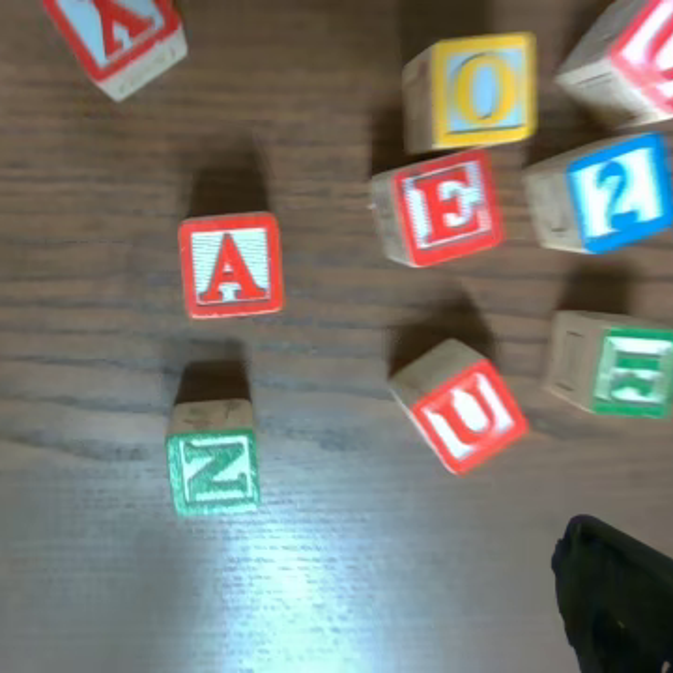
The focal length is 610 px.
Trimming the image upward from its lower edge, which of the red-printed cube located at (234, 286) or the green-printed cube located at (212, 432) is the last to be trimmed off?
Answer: the red-printed cube
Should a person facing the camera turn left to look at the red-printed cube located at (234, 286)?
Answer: no
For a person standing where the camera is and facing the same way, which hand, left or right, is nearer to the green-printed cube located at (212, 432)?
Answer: left
